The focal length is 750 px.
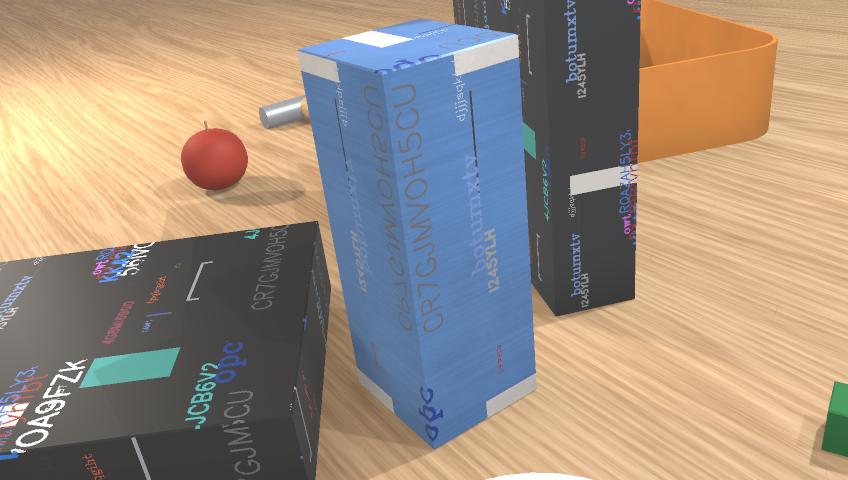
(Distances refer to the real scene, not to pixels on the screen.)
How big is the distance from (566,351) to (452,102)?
0.191m

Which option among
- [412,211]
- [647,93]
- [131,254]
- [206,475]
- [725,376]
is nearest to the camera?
[412,211]

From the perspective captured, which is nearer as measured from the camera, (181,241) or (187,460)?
(187,460)

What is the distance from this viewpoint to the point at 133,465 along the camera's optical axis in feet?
1.116

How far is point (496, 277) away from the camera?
0.366 metres

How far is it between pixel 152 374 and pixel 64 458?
5.5cm

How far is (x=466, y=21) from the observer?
54.4 centimetres

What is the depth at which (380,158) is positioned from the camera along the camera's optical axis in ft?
1.042

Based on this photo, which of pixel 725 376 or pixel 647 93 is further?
pixel 647 93

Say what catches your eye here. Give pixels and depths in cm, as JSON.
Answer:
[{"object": "box", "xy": [428, 216], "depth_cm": 32.9}]

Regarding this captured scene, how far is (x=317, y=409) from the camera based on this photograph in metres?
0.406

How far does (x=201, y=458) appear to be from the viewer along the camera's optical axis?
34.1cm

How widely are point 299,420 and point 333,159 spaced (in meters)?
0.124

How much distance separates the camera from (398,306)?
0.355 m

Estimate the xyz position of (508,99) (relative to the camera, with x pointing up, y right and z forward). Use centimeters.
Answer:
(6.3, 3.8, 33.4)

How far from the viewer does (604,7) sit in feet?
1.293

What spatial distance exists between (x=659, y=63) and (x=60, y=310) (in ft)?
2.380

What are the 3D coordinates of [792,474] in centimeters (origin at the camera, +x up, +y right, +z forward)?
(-10.7, 16.9, 34.2)
